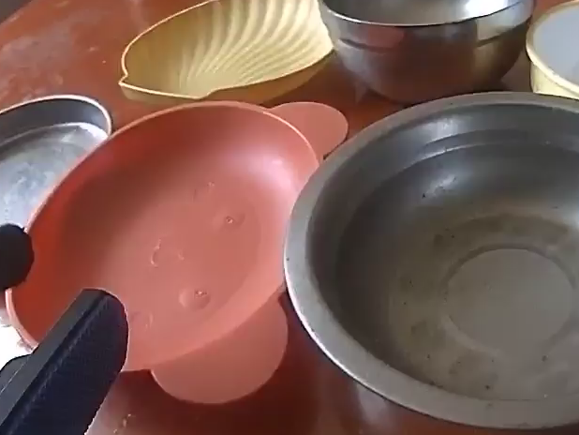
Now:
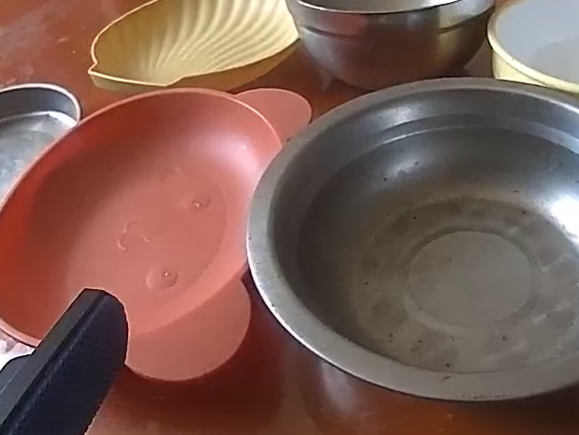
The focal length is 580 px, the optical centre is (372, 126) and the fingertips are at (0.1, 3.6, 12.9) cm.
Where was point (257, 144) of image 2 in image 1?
[292, 159]
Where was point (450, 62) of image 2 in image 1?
[487, 75]
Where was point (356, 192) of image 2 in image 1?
[394, 210]
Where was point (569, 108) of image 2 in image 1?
out of view
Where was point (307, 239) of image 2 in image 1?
[345, 258]
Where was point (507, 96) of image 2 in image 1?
[546, 110]
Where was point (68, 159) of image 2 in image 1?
[99, 173]
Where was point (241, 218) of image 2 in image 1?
[276, 236]
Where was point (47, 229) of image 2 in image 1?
[78, 244]
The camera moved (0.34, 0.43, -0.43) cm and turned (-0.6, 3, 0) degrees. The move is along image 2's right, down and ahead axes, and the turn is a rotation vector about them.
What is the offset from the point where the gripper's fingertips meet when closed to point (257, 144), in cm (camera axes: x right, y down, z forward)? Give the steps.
Match in image 1: (292, 159)
Lens distortion: small
Without the rotation = (292, 159) rotated by (0.6, -3, 0) degrees = (261, 153)
Disparity in y = 153 - 144 = 9 px, too small to triangulate
Estimated depth ≈ 25.9 cm
Right of the camera = (x - centre x) × depth / focal length = (257 - 372) × 25.9 / 580 = -5.1 cm
Down from the camera = (y - centre y) × depth / focal length = (144 - 126) × 25.9 / 580 = 0.8 cm
From the fingertips = (right, down, depth) - fingertips = (-5.1, 0.8, 25.9) - (0.1, 3.6, 12.9) = (-5.2, -2.8, 13.0) cm
Would closing now pinch that exact spot? no
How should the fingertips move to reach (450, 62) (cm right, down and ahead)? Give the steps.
Match in image 1: (487, 75)
Lens distortion: small
Without the rotation = (487, 75) rotated by (0.6, -3, 0) degrees = (456, 69)
Disparity in y = 69 - 62 = 7 px, too small to triangulate
Estimated depth ≈ 28.6 cm
Right of the camera = (x - centre x) × depth / focal length = (450 - 372) × 28.6 / 580 = 3.8 cm
Down from the camera = (y - centre y) × depth / focal length = (62 - 126) × 28.6 / 580 = -3.2 cm
From the fingertips = (right, down, depth) - fingertips = (3.8, -3.2, 28.6) - (0.1, 3.6, 12.9) = (3.7, -6.8, 15.7) cm
Would closing now pinch that exact spot? no
